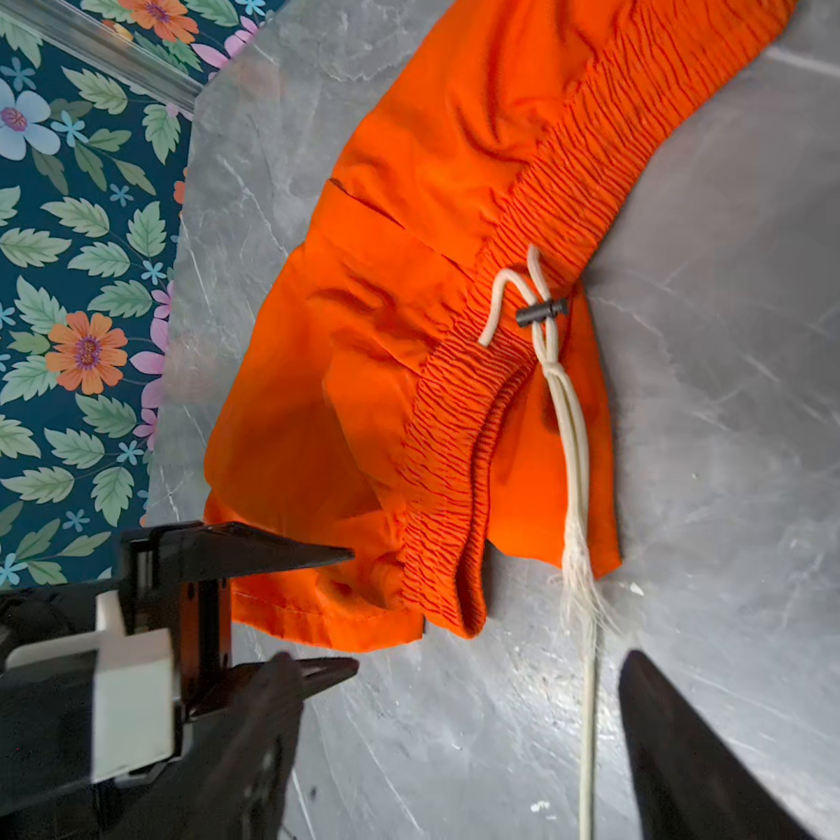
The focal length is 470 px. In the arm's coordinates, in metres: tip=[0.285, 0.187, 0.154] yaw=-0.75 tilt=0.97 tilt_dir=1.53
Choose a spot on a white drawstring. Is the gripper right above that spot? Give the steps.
White drawstring: pixel (584, 607)
Spot straight below the gripper: (680, 589)
Error right in the picture ≈ -0.033 m
Error up in the picture ≈ -0.007 m
Picture right, in the arm's axes = (cos(yaw), sin(yaw)) = (cos(-0.75), sin(-0.75)) = (0.732, -0.682)
Picture up, in the arm's axes = (-sin(yaw), cos(yaw)) = (0.682, 0.732)
Move = error right × picture right + error up × picture up = -0.033 × (0.732, -0.682) + (-0.007) × (0.682, 0.732) = (-0.029, 0.017) m
New position = tip + move = (0.285, 0.187) + (-0.029, 0.017) = (0.256, 0.204) m
Distance to move = √((-0.029)² + 0.017²) = 0.034 m
Lined up (within 0.02 m)? 0.034 ≥ 0.02, so no
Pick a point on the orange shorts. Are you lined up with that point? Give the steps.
Orange shorts: pixel (383, 444)
Spot straight below the gripper: (680, 589)
Error right in the picture ≈ -0.132 m
Error up in the picture ≈ 0.064 m
Picture right, in the arm's axes = (cos(yaw), sin(yaw)) = (cos(-0.75), sin(-0.75)) = (0.732, -0.682)
Picture up, in the arm's axes = (-sin(yaw), cos(yaw)) = (0.682, 0.732)
Move = error right × picture right + error up × picture up = -0.132 × (0.732, -0.682) + 0.064 × (0.682, 0.732) = (-0.053, 0.137) m
New position = tip + move = (0.285, 0.187) + (-0.053, 0.137) = (0.232, 0.324) m
Distance to move = √((-0.053)² + 0.137²) = 0.147 m
Lined up (within 0.02 m)? 0.147 ≥ 0.02, so no
